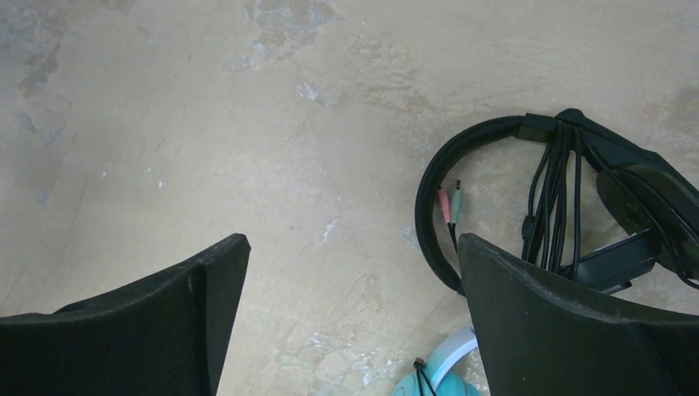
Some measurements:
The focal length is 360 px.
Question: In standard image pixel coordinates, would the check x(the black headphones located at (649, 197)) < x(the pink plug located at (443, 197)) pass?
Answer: No.

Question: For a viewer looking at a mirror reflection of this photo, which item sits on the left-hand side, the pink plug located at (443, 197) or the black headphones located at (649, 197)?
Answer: The black headphones.

